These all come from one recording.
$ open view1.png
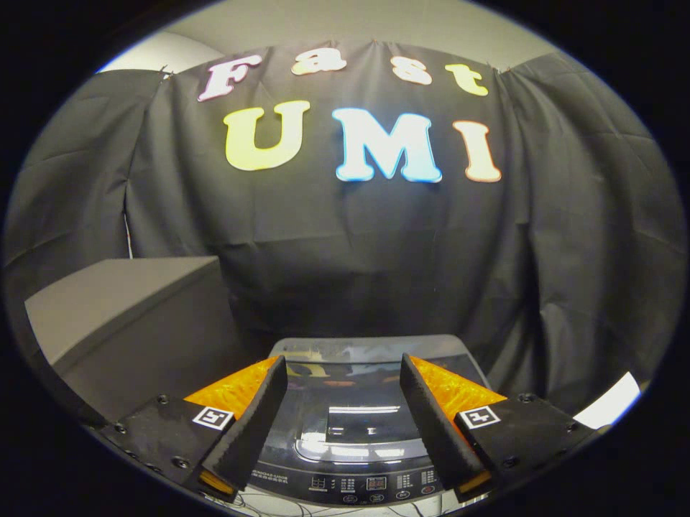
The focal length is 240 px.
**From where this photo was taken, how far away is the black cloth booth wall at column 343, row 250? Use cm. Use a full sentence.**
Seen from the camera, the black cloth booth wall at column 343, row 250 lies at a depth of 74.1 centimetres.

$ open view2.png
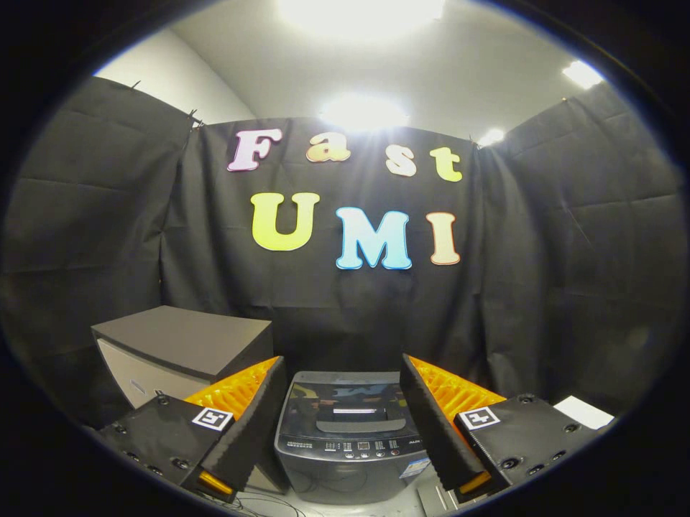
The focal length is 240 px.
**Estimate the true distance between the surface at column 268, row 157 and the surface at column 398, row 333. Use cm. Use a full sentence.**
In the real scene, the surface at column 268, row 157 and the surface at column 398, row 333 are separated by 121.1 centimetres, point to point.

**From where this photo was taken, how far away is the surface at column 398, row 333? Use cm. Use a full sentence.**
From the look of it, the surface at column 398, row 333 is 102.2 centimetres from the camera.

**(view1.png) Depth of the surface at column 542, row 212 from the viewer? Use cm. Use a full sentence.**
Relative to the camera, the surface at column 542, row 212 sits at a depth of 63.9 centimetres.

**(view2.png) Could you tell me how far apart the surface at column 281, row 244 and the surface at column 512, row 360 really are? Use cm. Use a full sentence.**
Measured point to point, the surface at column 281, row 244 and the surface at column 512, row 360 are 128.1 centimetres apart.

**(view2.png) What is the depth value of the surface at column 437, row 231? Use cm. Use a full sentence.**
Measured from the camera, the surface at column 437, row 231 is 108.6 centimetres away.

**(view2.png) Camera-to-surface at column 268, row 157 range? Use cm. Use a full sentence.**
Relative to the camera, the surface at column 268, row 157 sits at a depth of 109.8 centimetres.

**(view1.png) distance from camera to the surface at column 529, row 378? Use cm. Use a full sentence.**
The surface at column 529, row 378 is at a depth of 61.3 centimetres.

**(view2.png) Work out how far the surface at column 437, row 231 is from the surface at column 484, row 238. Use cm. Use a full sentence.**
Between the surface at column 437, row 231 and the surface at column 484, row 238, the distance is 28.7 centimetres.

